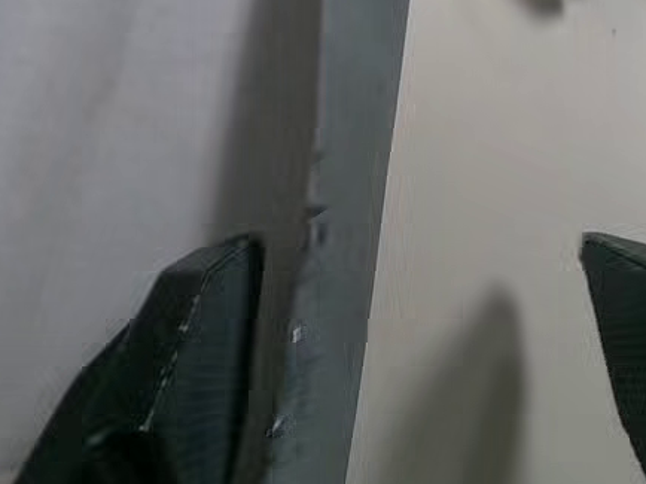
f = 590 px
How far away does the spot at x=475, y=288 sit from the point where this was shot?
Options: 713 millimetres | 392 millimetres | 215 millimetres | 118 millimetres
118 millimetres
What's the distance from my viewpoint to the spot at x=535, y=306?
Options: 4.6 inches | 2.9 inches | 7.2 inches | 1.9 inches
4.6 inches
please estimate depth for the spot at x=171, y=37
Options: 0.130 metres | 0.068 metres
0.130 metres
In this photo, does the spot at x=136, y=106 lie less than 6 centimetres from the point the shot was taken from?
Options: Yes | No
No
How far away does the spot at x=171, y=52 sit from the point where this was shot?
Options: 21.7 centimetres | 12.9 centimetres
12.9 centimetres
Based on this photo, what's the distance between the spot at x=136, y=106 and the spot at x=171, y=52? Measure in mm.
15 millimetres
